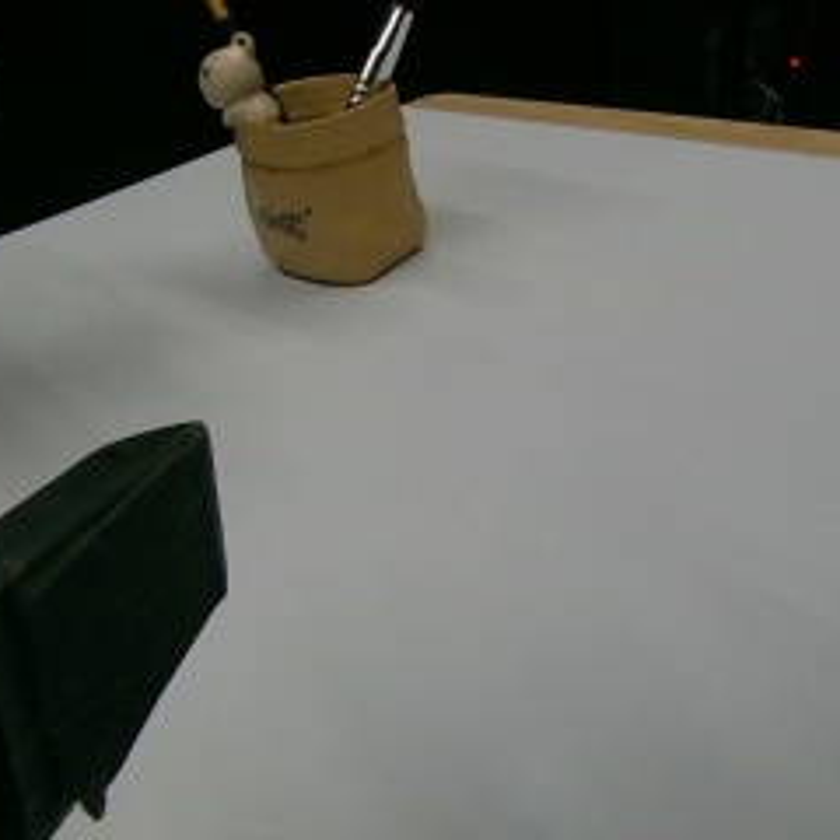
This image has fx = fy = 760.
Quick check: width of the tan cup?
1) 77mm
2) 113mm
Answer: 1) 77mm
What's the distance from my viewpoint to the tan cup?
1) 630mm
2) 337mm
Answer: 2) 337mm
